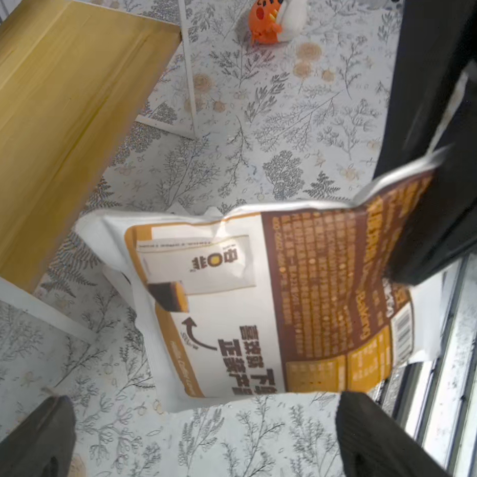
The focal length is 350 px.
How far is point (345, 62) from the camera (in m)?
0.541
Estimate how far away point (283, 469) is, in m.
0.334
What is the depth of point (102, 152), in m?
0.302
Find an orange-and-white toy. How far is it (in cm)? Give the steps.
Location: (277, 15)
Opposite edges: (249, 25), (308, 5)
Span in pixels = √((308 − 249)² + (25 − 5)²) = 62 px
Real span ≈ 9.0 cm
Distance from the camera = focal length × real span / span in pixels = 350 × 9.0 / 62 = 50.8 cm
